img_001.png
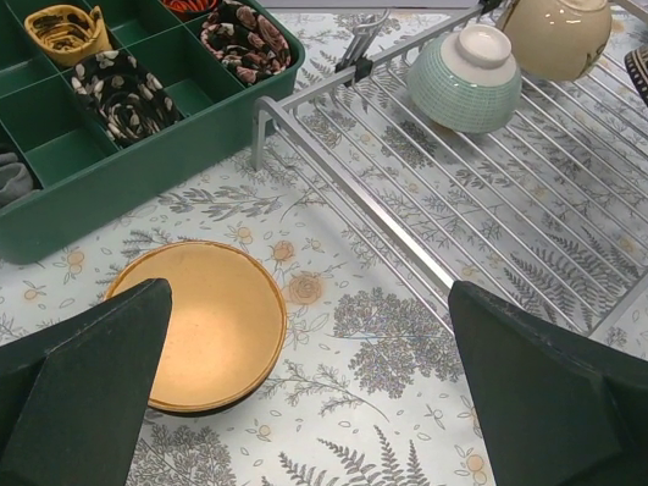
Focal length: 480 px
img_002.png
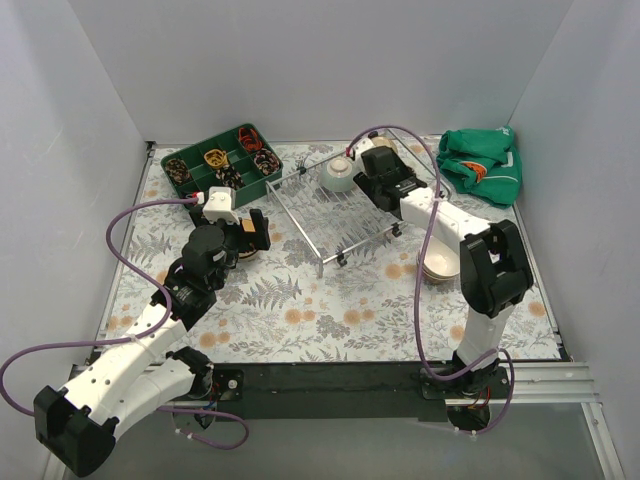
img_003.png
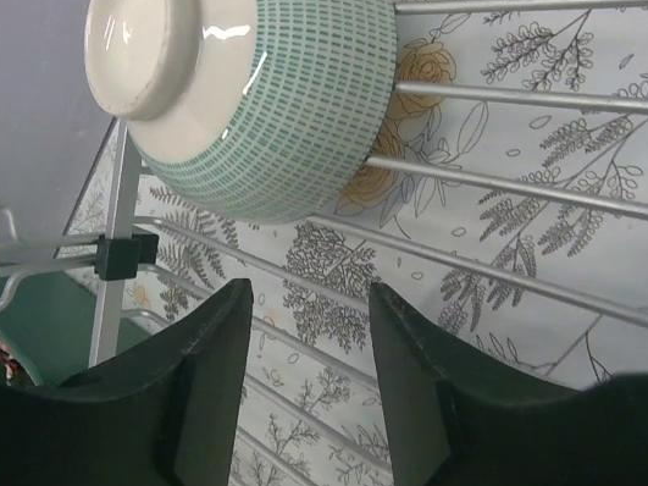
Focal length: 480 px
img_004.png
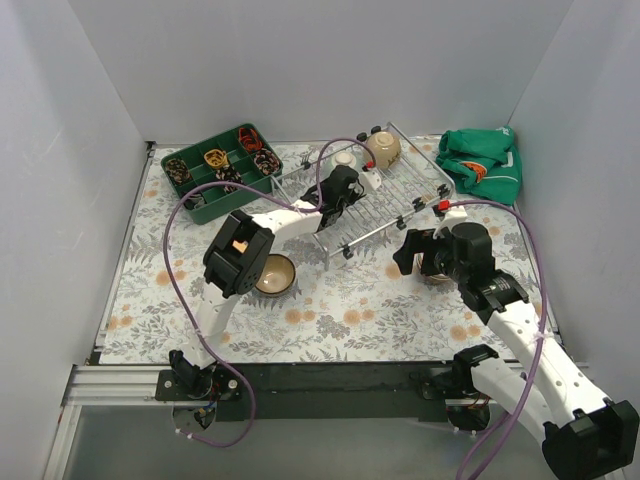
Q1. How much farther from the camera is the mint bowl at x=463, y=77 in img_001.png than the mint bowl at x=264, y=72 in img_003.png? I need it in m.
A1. 0.297 meters

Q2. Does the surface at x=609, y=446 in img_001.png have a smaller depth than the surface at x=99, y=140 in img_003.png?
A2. Yes

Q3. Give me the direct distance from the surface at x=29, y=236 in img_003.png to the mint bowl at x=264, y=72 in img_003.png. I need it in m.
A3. 0.378 meters

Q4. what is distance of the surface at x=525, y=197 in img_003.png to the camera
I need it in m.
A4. 0.167 meters

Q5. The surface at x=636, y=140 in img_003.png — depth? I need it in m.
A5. 0.147 meters

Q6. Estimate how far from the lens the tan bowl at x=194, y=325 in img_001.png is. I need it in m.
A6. 0.298 meters

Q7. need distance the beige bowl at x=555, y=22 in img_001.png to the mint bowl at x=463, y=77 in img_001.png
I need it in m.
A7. 0.136 meters

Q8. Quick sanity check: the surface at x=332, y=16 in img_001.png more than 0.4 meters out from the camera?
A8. Yes

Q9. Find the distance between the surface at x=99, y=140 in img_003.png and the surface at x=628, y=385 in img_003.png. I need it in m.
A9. 0.412 meters

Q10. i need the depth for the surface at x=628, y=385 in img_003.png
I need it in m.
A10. 0.034 meters

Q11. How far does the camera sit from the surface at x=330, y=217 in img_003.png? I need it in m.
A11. 0.220 meters

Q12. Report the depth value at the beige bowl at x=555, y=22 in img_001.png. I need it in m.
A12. 0.471 meters

